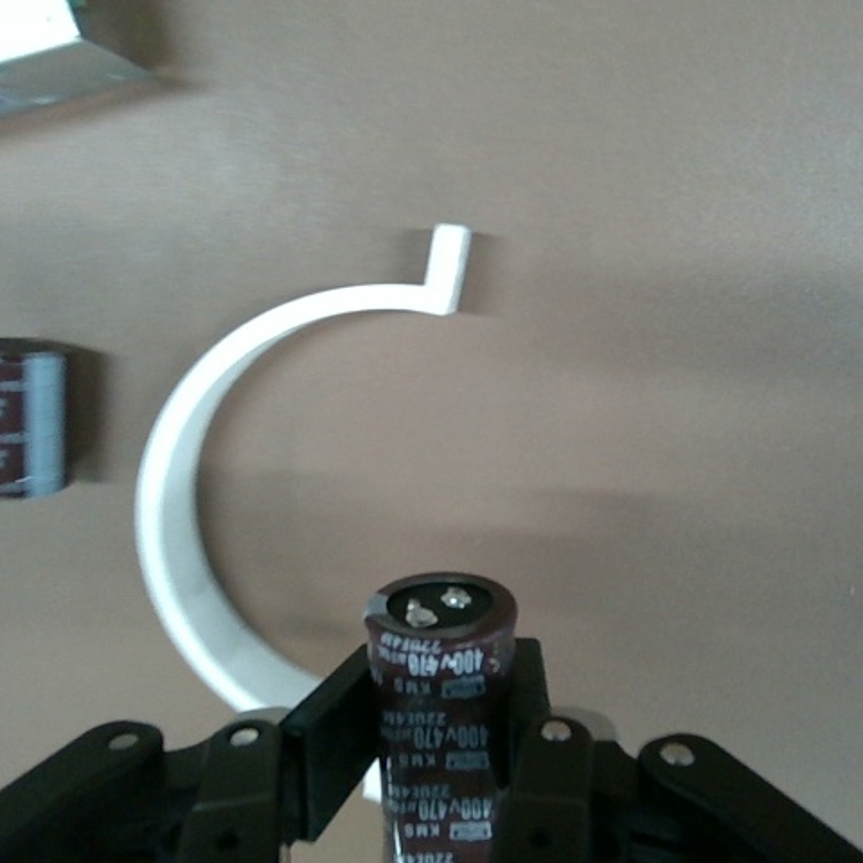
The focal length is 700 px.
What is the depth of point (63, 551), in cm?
25.0
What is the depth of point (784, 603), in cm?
25.1
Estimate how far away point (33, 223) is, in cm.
21.9
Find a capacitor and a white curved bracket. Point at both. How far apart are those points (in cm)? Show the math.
Capacitor: at (441, 628), depth ~ 12.8 cm
White curved bracket: at (247, 673), depth ~ 24.4 cm
Difference in the image plane ~ 8.9 cm
Depth difference = 24.4 - 12.8 = 11.6 cm
Straight-line distance = sqrt(difference in the image plane**2 + depth difference**2) = sqrt(8.9**2 + 11.6**2) = 14.6 cm
